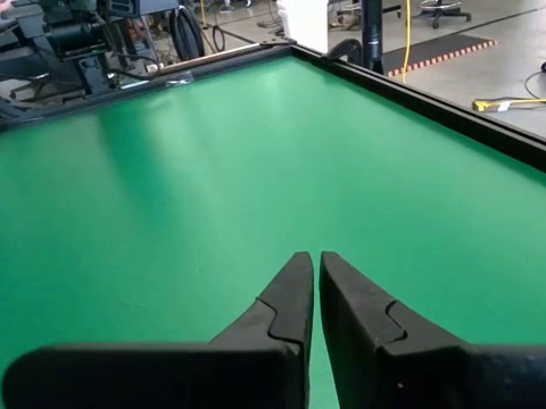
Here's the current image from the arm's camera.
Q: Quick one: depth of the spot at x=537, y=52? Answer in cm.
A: 300.7
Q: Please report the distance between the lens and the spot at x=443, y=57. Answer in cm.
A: 323.7
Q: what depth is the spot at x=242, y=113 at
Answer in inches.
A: 21.0
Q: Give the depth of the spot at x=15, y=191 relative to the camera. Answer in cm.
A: 43.5
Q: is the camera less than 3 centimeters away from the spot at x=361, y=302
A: No.
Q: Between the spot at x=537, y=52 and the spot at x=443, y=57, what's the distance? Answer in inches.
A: 29.1
